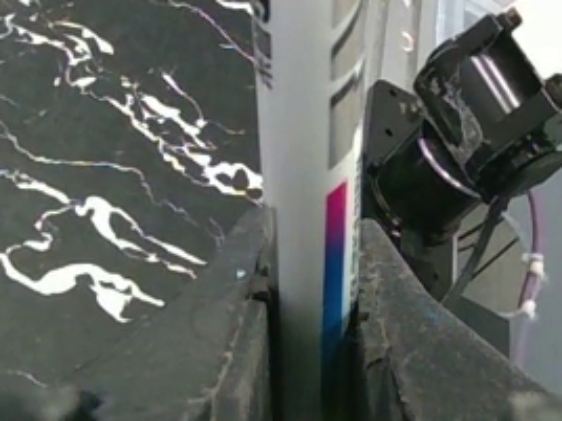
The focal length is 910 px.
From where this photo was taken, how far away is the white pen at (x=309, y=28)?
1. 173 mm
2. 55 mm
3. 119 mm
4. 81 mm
4
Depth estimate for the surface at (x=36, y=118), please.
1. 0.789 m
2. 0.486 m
2
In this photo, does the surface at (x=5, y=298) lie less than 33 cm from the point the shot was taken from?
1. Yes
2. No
2
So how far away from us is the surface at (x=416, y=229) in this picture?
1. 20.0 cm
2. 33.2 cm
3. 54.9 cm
3
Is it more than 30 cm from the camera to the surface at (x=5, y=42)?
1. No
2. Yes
2
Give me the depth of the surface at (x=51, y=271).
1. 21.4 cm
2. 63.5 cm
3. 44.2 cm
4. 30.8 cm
3
